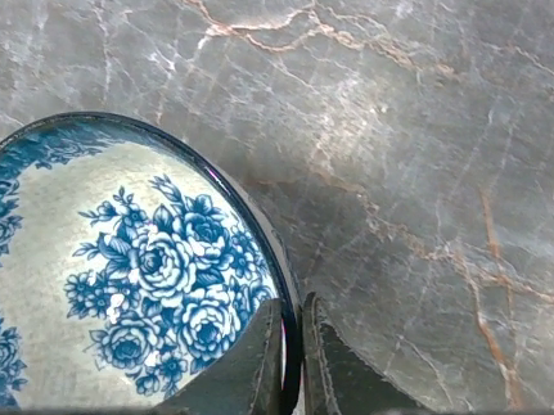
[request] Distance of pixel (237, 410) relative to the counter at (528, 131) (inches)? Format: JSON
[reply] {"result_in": 5.3}
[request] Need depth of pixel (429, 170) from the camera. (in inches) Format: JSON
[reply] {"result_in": 7.1}
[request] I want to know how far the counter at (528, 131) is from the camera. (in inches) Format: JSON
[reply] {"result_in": 6.6}
